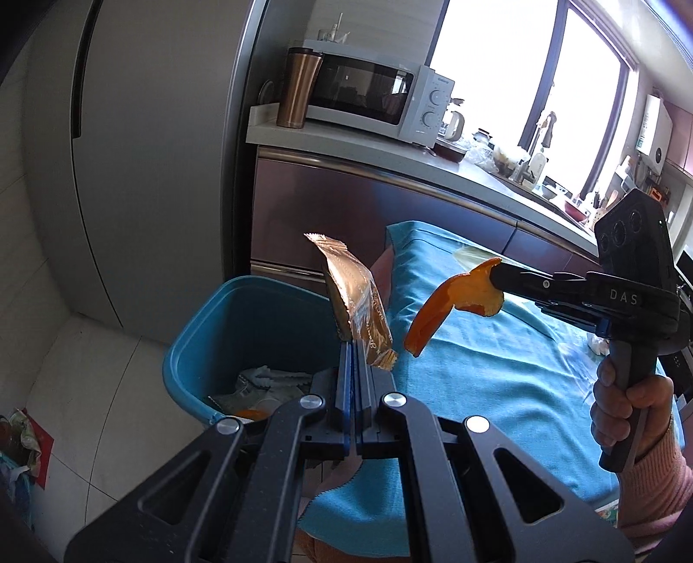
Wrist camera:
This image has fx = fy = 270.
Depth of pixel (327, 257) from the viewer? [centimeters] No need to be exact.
15 cm

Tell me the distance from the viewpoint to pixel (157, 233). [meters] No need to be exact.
0.54 m

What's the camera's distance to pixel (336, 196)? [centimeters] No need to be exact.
62 cm

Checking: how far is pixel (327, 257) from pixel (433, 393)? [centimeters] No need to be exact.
15 cm

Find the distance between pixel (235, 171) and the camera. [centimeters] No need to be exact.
55 cm

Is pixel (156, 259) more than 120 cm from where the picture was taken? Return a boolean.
false

